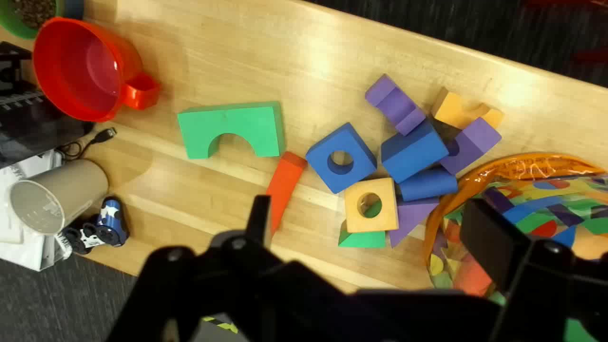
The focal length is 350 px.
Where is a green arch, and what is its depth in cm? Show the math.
Pixel: (233, 125)
Opposite edges: (181, 135), (282, 128)
Size in the image = √((282 − 181)² + (135 − 128)²) = 101 px
Physical size ≈ 15.6 cm
Distance = focal length × physical size / size in the image = 350 × 15.6 / 101 = 54.1 cm
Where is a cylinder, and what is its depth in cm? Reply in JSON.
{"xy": [429, 184], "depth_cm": 48.7}
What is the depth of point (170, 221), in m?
0.65
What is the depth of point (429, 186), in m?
0.49
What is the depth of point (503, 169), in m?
0.48
